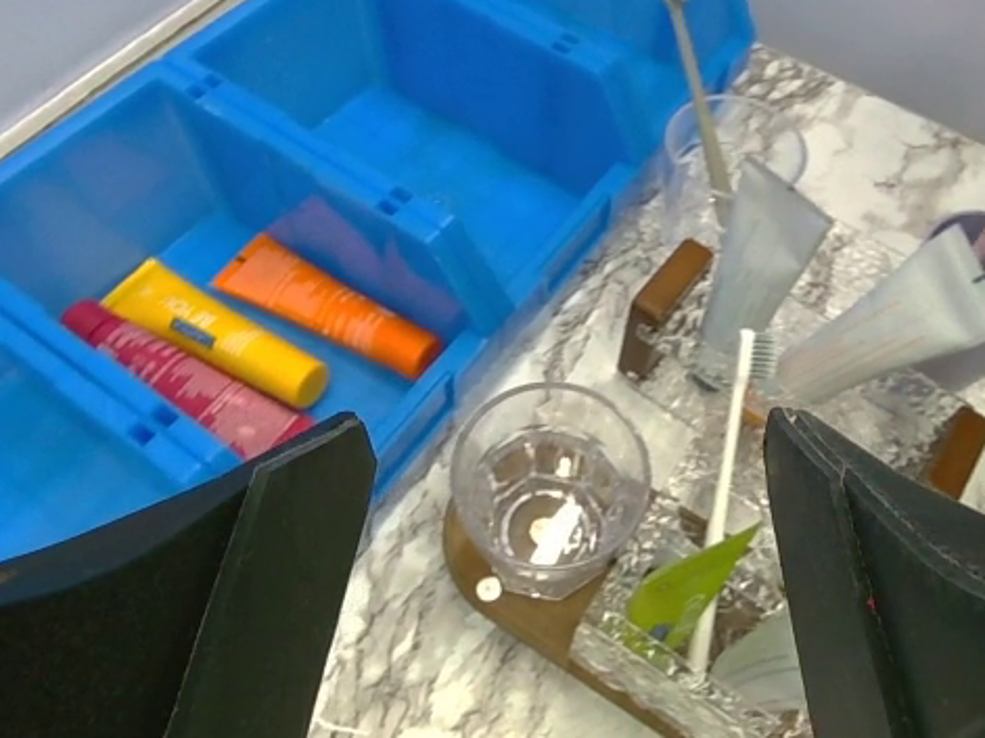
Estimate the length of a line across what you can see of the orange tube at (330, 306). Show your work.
True size ≈ 3.2 cm
Edges: (317, 334), (341, 285)
Size in pixels = √((341 - 317)² + (334 - 285)²) = 55 px
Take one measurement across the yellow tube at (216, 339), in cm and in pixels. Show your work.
True size ≈ 3.2 cm
Edges: (205, 361), (231, 311)
Size in pixels = √((231 - 205)² + (361 - 311)²) = 56 px
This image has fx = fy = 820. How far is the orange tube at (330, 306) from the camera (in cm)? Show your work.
Depth = focal length · true size / size in pixels = 820 · 3.2 / 55 = 47.7 cm
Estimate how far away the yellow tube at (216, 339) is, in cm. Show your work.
Depth = focal length · true size / size in pixels = 820 · 3.2 / 56 = 46.9 cm
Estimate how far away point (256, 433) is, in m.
0.442
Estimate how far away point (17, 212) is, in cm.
41.5
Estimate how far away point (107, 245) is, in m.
0.472
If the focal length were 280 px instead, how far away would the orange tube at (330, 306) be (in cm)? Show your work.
Depth = focal length · true size / size in pixels = 280 · 3.2 / 55 = 16.3 cm
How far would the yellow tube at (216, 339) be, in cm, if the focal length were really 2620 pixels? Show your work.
Depth = focal length · true size / size in pixels = 2620 · 3.2 / 56 = 149.7 cm
